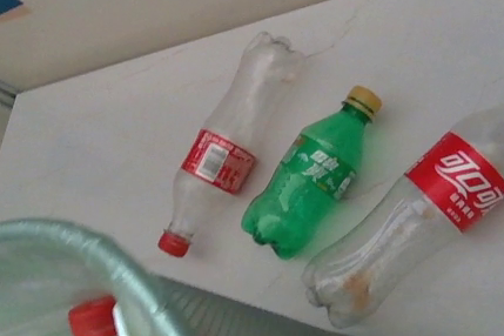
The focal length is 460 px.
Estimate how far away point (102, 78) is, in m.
0.691
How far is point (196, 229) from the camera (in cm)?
47.2
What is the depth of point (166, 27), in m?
0.619
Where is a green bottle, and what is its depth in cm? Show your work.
Pixel: (318, 167)
Opposite edges: (265, 244), (371, 92)
Size in pixels = √((371 - 265)² + (244 - 92)²) = 185 px
True size ≈ 15.8 cm
Distance from the camera = focal length × true size / size in pixels = 460 × 15.8 / 185 = 39.3 cm
